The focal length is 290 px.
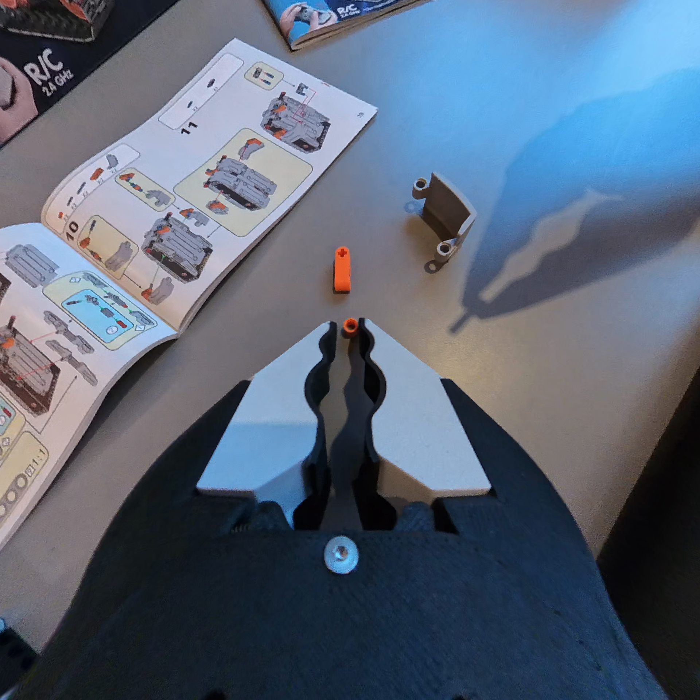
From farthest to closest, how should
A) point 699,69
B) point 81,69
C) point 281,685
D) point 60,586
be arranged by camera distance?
point 81,69
point 699,69
point 60,586
point 281,685

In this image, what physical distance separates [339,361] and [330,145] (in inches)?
5.40

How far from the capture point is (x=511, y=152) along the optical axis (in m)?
0.175

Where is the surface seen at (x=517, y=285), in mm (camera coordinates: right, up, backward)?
(88, 34, -155)

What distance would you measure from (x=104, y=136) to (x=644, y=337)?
0.344m

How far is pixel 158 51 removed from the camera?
215mm

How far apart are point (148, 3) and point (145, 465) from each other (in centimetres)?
31.9

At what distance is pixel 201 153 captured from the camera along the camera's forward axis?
18.7 centimetres

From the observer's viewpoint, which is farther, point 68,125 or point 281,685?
point 68,125

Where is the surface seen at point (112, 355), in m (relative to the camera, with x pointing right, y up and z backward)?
(-0.115, -0.003, -0.142)

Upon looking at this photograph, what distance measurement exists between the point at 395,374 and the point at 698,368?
0.155 metres

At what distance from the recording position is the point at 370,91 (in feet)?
0.634

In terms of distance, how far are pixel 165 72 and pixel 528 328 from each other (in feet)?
0.972

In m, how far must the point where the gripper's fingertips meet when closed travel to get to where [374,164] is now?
0.104

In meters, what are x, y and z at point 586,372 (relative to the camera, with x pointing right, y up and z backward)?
(0.114, -0.011, -0.142)

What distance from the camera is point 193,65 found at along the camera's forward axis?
20.9cm

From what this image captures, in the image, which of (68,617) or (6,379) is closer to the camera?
(68,617)

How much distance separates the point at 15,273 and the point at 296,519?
0.196m

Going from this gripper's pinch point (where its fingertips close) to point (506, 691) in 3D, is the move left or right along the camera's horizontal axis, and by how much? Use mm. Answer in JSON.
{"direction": "right", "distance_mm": 20}

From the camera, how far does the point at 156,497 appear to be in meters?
0.063

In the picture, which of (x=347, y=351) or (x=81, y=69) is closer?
(x=347, y=351)

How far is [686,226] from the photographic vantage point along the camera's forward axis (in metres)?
0.156

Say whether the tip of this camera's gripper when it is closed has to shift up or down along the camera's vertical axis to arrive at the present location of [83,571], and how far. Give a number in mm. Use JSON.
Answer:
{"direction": "down", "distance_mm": 116}

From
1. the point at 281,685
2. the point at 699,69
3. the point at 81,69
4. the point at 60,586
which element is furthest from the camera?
the point at 81,69

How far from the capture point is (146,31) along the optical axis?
0.723 ft

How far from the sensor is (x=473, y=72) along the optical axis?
0.191 metres

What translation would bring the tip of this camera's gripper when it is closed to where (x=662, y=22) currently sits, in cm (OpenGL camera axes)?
(20.3, 19.8, -3.7)
